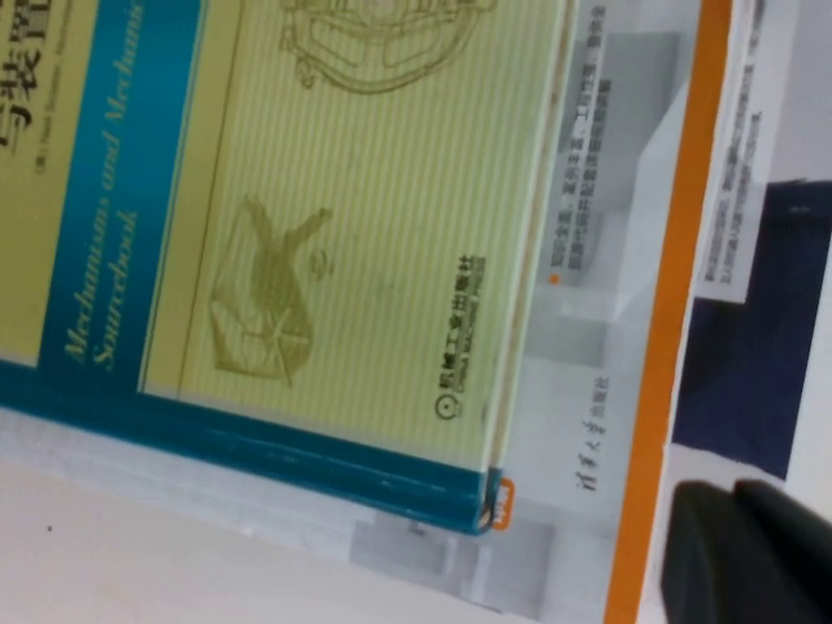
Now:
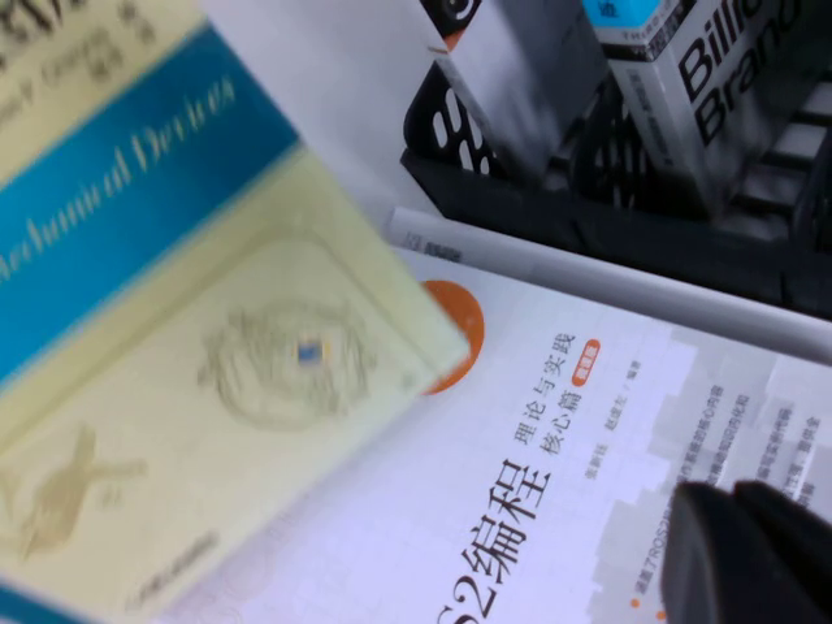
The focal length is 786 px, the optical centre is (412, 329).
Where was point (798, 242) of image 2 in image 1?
out of view
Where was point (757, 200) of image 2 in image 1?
out of view
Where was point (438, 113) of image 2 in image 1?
out of view
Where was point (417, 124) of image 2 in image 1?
out of view
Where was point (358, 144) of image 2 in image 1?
out of view
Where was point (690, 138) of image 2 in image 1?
out of view
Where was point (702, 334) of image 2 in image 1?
out of view
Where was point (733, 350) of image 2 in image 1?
out of view
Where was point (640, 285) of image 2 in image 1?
out of view
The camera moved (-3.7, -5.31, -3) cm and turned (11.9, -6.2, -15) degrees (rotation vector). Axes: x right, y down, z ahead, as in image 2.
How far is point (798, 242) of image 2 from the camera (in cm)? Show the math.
Match in image 1: out of view, so can't triangulate
Depth: about 26.5 cm
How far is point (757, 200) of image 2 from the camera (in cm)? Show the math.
Match in image 1: out of view, so can't triangulate
Depth: about 36.0 cm
